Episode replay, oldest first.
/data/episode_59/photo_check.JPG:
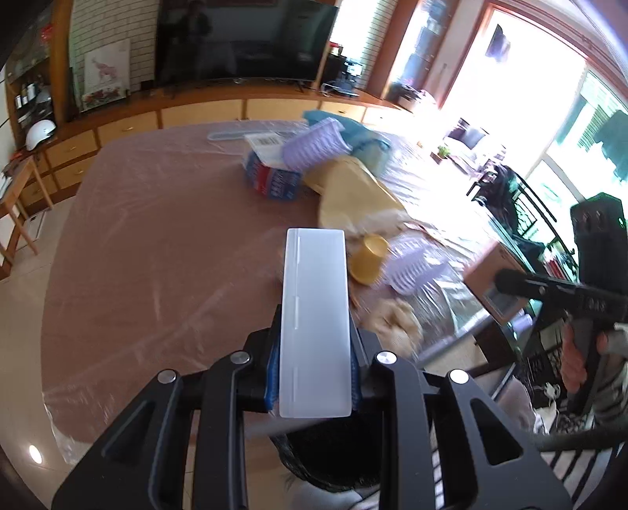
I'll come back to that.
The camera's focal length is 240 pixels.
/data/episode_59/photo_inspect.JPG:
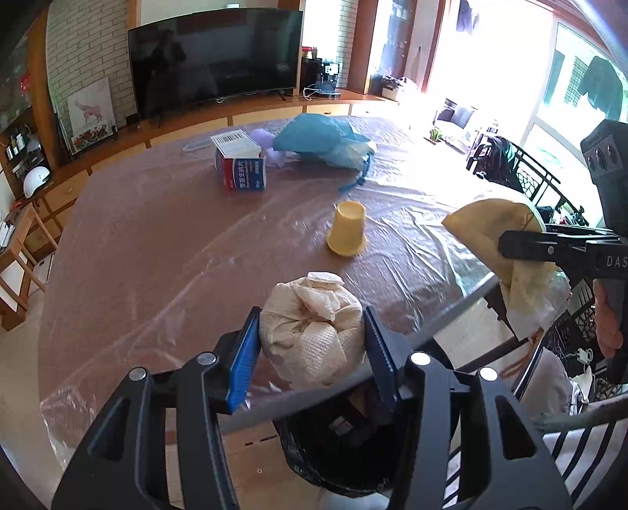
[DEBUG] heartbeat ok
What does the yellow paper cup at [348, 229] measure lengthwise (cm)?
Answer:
About 4.7 centimeters
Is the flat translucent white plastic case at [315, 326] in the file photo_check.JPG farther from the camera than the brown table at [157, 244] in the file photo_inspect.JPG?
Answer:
Nope
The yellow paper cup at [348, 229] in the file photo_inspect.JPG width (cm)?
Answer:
About 2.9 centimeters
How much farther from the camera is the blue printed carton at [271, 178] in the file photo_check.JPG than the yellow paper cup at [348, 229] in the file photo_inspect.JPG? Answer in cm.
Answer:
6.5 centimeters
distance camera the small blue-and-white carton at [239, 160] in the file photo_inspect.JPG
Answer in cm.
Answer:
About 23.3 centimeters
